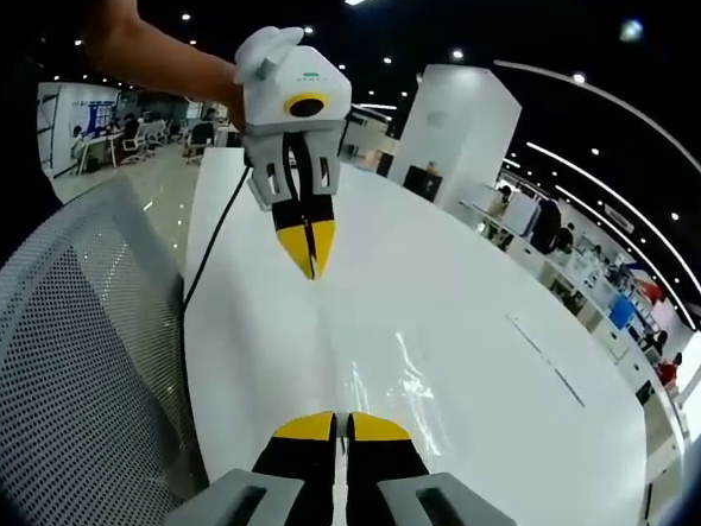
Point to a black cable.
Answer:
[210,244]

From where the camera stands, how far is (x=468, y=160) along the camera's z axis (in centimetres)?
239.1

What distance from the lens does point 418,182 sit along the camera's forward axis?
257.6 centimetres

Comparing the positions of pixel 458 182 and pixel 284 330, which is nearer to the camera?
pixel 284 330

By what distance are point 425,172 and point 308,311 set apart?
257.4 cm

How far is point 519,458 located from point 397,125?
14.349 ft

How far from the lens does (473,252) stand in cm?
82.7

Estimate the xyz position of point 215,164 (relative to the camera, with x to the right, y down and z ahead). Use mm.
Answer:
(-519, -403, 836)

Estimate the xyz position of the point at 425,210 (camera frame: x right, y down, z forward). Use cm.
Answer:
(35.9, -25.4, 115.0)

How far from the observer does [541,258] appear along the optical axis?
70.66 inches

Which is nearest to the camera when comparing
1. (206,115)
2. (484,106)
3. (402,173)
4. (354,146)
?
(484,106)

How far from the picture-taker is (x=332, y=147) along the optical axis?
0.19 metres

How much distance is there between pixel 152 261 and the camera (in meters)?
0.23

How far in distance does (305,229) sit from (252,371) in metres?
0.14

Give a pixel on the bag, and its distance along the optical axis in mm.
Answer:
(402, 385), 249 mm

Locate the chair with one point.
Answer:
(67, 378)

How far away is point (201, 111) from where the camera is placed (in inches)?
154.79

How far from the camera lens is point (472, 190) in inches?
100.06

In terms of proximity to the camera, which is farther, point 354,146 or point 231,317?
point 354,146

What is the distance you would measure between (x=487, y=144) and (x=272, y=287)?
3.02 m
